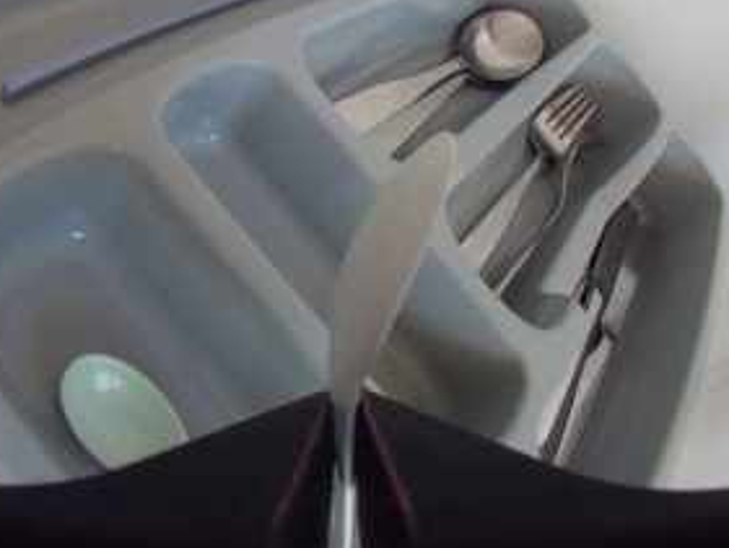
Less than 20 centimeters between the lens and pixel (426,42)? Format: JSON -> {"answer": false}
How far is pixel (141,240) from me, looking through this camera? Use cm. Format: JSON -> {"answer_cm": 13.9}
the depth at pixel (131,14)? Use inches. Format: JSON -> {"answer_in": 7.7}
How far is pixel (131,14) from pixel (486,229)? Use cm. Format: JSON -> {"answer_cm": 16.9}
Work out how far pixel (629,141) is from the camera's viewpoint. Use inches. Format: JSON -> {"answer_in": 11.8}
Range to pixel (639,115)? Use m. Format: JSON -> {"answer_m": 0.310}
